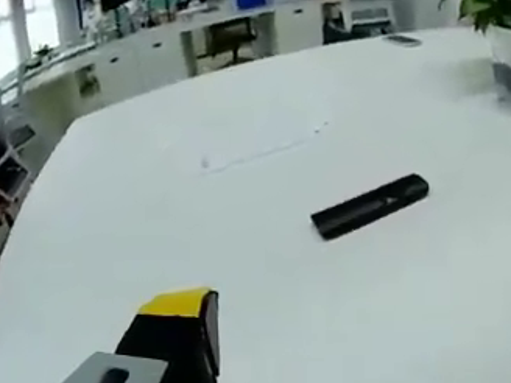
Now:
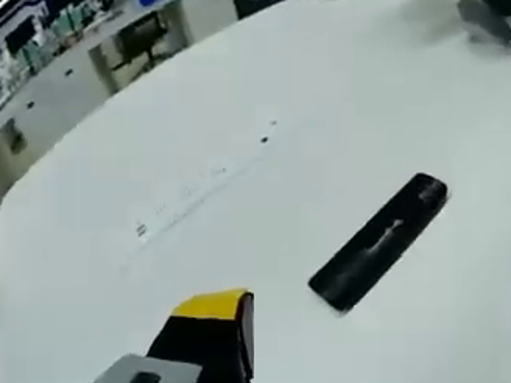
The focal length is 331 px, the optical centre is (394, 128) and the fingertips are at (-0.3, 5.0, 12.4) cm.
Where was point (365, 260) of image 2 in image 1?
[357, 214]
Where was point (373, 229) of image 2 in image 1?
[368, 197]
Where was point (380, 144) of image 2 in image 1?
[396, 152]
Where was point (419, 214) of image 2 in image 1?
[404, 199]
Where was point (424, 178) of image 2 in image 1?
[416, 178]
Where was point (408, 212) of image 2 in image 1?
[397, 195]
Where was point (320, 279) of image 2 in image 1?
[320, 216]
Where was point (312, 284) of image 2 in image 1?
[313, 217]
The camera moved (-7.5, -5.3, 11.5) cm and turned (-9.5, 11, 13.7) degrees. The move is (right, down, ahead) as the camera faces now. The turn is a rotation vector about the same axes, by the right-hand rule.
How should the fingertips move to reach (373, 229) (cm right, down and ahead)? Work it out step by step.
In image 1: (368, 197)
Lens distortion: small
Corrected for the turn = (368, 197) rotated by (9.5, -11, -13.7) degrees = (315, 155)
Shift in y = 155 − 229 = -74 px
Pixels from centre = 155 − 128 = 27 px
Depth = (focal length × move down − pixels from centre × move ahead) / shift = (331 × (-5.3) − 27 × 11.5) / (-74) = (-1754.3 − 310.5) / (-74) = -2064.8 / (-74) = 27.9 cm
Right of the camera ≈ -1.8 cm
Down from the camera ≈ 8.8 cm
From the fingertips = (right, down, depth) − fingertips = (-1.8, 8.8, 27.9) − (-0.3, 5.0, 12.4) = (-1.5, 3.8, 15.5) cm
If I closed now, would that point be between the fingertips? no
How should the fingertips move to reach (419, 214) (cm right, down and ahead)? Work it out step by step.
In image 1: (404, 199)
Lens distortion: small
Corrected for the turn = (404, 199) rotated by (9.5, -11, -13.7) degrees = (351, 147)
Shift in x = 351 − 419 = -68 px
Pixels from centre = 351 − 394 = -43 px
Depth = (focal length × move right − pixels from centre × move ahead) / shift = (331 × (-7.5) − (-43) × 11.5) / (-68) = (-2482.5 − (-494.5)) / (-68) = -1988 / (-68) = 29.2 cm
Right of the camera = (x − centre x) × depth / focal length = (419 − 394) × 29.2 / 331 = 2.2 cm
Down from the camera = (y − centre y) × depth / focal length = (214 − 128) × 29.2 / 331 = 7.6 cm
From the fingertips = (right, down, depth) − fingertips = (2.2, 7.6, 29.2) − (-0.3, 5.0, 12.4) = (2.5, 2.6, 16.8) cm
If I closed now, would that point be between the fingertips? no
